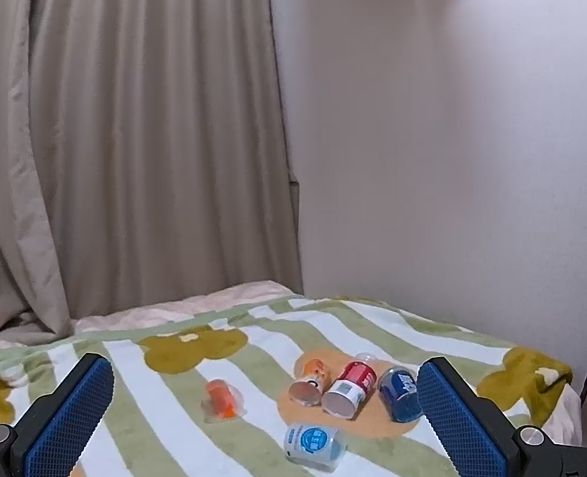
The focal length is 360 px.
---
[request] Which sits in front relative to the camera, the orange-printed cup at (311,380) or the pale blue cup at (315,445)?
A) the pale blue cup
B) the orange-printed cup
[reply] A) the pale blue cup
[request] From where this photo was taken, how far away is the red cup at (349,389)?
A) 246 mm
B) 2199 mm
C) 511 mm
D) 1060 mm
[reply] C) 511 mm
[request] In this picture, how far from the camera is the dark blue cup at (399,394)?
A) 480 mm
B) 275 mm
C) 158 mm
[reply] A) 480 mm
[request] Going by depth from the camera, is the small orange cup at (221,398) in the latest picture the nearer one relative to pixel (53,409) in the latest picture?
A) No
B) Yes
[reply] A) No
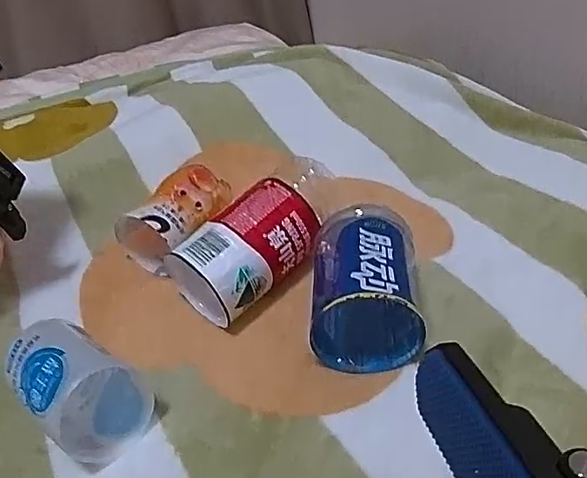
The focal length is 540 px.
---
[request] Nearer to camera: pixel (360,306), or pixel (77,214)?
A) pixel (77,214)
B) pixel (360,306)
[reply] B) pixel (360,306)
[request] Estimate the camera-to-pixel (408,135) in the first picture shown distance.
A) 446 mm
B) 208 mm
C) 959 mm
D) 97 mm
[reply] C) 959 mm
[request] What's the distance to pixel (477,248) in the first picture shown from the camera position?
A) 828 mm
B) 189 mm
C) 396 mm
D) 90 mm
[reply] A) 828 mm
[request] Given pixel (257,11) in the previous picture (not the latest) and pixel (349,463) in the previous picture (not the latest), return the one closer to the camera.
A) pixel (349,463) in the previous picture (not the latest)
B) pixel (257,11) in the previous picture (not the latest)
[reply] A) pixel (349,463) in the previous picture (not the latest)
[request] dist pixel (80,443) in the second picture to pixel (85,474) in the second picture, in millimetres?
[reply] 20 mm
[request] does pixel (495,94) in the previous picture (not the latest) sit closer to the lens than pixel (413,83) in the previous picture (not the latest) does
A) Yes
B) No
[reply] A) Yes
